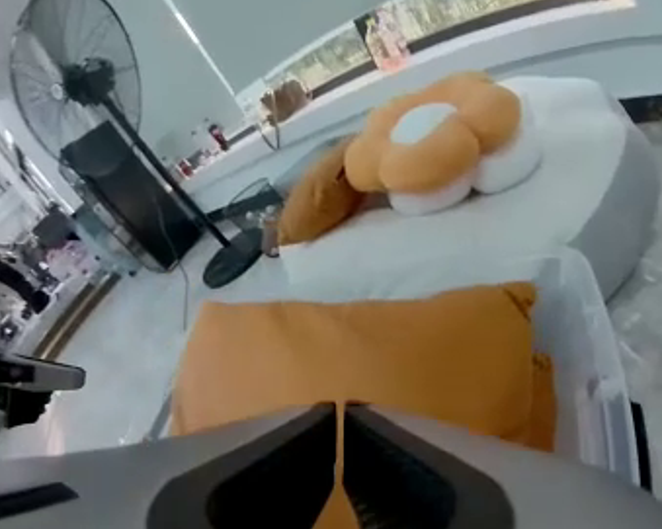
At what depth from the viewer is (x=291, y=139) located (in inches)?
51.50

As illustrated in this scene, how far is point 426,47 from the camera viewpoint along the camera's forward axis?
1006mm

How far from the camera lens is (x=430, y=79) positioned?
0.87m

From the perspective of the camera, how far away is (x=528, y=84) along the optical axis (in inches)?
22.19

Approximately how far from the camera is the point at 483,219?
0.39 m

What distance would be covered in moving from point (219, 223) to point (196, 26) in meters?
1.31

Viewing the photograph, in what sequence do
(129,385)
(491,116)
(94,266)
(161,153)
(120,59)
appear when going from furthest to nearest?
(94,266) > (161,153) > (129,385) > (120,59) > (491,116)

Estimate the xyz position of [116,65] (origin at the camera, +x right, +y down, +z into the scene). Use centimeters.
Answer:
(-81.0, -73.3, 83.5)

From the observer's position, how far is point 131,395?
108.7 cm

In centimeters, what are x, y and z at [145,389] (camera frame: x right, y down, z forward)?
(-76.4, 51.7, 106.5)

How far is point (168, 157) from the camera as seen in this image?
2.03 meters

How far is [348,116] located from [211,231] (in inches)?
32.14

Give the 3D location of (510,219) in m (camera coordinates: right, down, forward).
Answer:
(0.249, -0.061, 0.367)

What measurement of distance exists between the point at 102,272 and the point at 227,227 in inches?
80.00

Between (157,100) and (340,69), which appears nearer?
(340,69)

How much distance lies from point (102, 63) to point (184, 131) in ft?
3.37

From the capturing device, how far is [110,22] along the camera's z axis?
28.14 inches

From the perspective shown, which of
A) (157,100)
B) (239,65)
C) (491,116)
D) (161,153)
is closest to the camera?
(491,116)

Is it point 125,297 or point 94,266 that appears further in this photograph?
point 94,266

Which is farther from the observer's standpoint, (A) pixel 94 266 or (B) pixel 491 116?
(A) pixel 94 266

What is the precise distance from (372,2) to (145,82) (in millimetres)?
1602

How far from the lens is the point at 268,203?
1.12 metres

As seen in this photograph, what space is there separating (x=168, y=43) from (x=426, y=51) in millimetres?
1434
